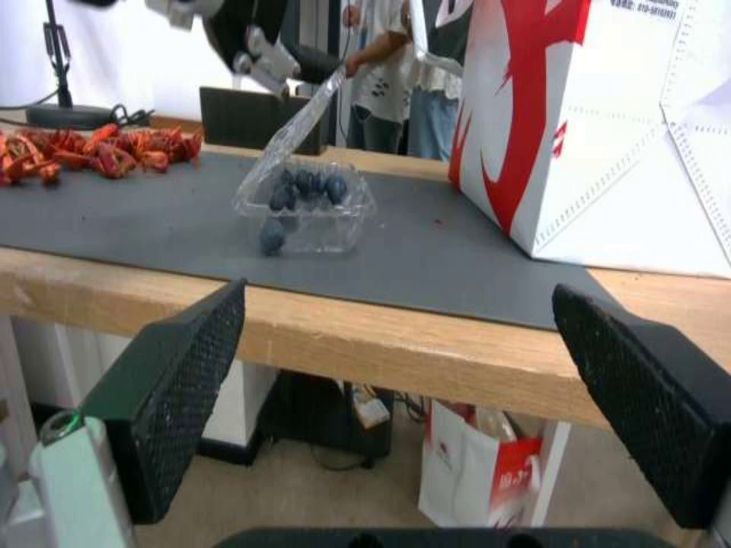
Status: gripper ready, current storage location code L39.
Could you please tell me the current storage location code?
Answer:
L39
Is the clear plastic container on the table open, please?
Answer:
Yes, the clear plastic container is open.
So how far is the surface at [547, 127] from the takeout bag @ [593, 115]?
Answer:
The distance separating the surface at [547, 127] and the takeout bag @ [593, 115] is roughly 34 millimetres.
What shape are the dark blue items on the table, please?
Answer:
Roughly round
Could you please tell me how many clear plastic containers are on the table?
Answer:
There is one clear plastic container on the table.
